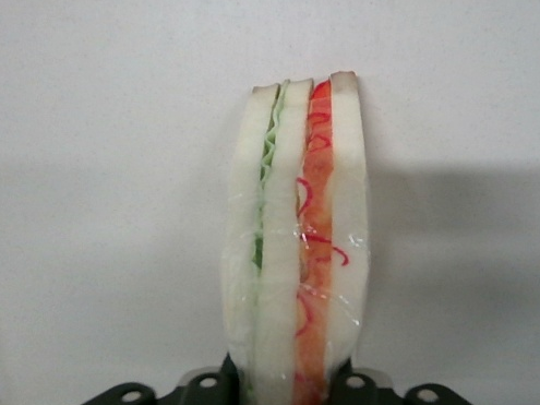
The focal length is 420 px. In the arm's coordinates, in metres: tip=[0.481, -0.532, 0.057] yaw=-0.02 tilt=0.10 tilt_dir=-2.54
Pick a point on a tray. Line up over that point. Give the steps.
Tray: at (513, 66)
Where the gripper would land: (294, 348)
Offset right in the image ~ 0.090 m
Offset up in the image ~ 0.108 m
Image right, in the arm's axes = (cos(yaw), sin(yaw)) = (cos(-0.02), sin(-0.02)) = (1.000, -0.020)
Image up, in the arm's axes = (-sin(yaw), cos(yaw)) = (0.020, 1.000)
Move = offset right * image right + offset up * image up = 0.090 * (1.000, -0.020) + 0.108 * (0.020, 1.000) = (0.092, 0.106) m
Goal = tip + move = (0.481, -0.532) + (0.092, 0.106) = (0.573, -0.426) m
Distance to move = sqrt(0.092**2 + 0.106**2) = 0.140 m
Lined up to begin with (within 0.02 m)? 0.140 >= 0.02, so no
